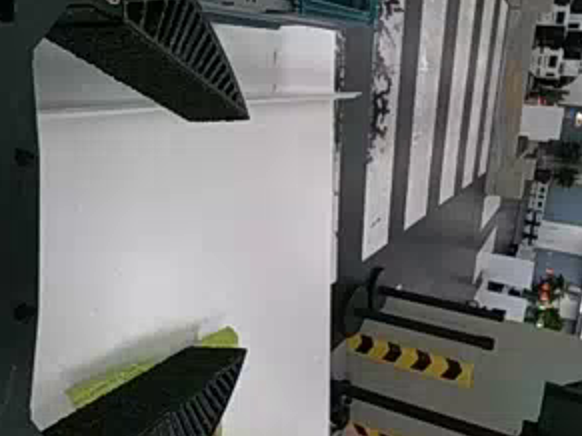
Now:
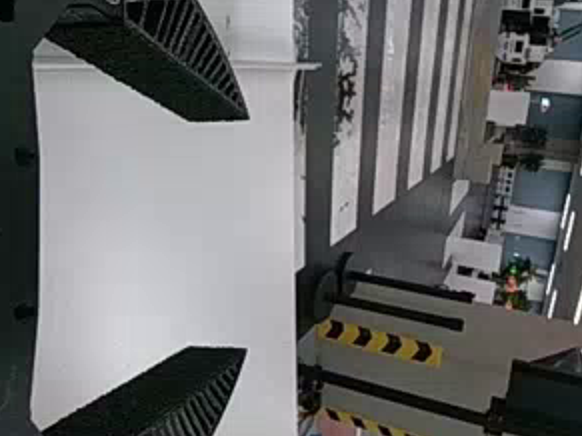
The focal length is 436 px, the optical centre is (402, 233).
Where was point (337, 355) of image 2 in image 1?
[366, 370]
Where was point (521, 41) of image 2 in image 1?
[554, 55]
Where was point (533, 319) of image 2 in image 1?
[565, 339]
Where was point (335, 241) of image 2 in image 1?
[366, 256]
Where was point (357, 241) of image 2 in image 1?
[388, 256]
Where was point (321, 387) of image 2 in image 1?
[349, 402]
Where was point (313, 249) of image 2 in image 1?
[344, 264]
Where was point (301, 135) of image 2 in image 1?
[336, 153]
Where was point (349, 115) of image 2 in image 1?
[382, 131]
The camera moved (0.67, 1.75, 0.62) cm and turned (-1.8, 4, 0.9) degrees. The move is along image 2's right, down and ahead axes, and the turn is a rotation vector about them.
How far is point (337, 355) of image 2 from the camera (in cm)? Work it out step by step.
In image 1: (366, 370)
Lens distortion: small
Corrected for the turn = (366, 370) rotated by (1.8, -4, -0.9) degrees = (338, 357)
Shift in y = 357 − 355 = 2 px, too small to triangulate
Depth by eye ≈ 276.1 cm
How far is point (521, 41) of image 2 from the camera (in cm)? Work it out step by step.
In image 1: (554, 55)
Lens distortion: small
Corrected for the turn = (554, 55) rotated by (1.8, -4, -0.9) degrees = (520, 41)
Shift in x = 520 − 521 = -1 px, too small to triangulate
Depth by eye ≈ 821.4 cm
